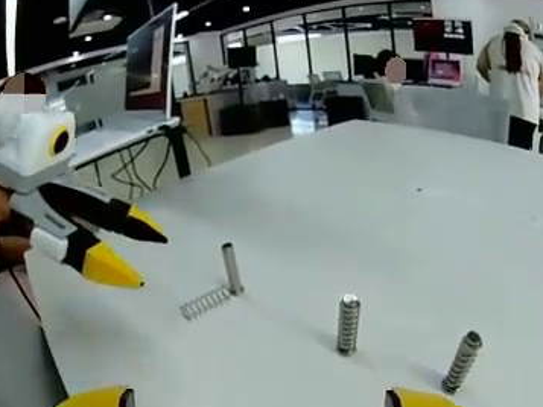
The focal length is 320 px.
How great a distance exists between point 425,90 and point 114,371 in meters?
1.28

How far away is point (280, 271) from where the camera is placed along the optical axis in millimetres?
362

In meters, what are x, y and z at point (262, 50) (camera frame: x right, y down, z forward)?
(-0.127, -3.002, 5.804)

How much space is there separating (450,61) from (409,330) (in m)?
3.65

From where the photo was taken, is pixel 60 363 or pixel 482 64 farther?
pixel 482 64

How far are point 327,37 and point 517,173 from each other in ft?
18.79

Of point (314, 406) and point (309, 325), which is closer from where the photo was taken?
point (314, 406)

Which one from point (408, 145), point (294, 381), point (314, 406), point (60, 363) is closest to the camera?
point (314, 406)

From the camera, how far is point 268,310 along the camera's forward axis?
302 mm

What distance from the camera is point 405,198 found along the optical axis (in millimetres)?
519

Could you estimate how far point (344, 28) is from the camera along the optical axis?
5185mm

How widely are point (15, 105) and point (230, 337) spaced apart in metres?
0.28

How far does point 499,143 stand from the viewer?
0.90m

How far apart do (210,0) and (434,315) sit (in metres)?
6.28

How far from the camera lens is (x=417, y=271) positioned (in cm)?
33.2

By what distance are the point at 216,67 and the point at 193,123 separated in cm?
134.3

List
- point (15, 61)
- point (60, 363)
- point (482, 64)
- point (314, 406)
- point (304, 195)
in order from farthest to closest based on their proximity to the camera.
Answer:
1. point (15, 61)
2. point (482, 64)
3. point (304, 195)
4. point (60, 363)
5. point (314, 406)

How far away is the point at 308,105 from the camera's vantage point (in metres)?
5.80

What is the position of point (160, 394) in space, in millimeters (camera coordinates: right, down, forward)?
(-88, 151, 214)

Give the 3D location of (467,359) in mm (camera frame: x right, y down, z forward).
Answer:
(135, 97, 169)

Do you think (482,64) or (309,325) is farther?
(482,64)

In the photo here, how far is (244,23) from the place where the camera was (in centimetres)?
560.3

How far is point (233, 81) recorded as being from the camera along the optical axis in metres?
5.46
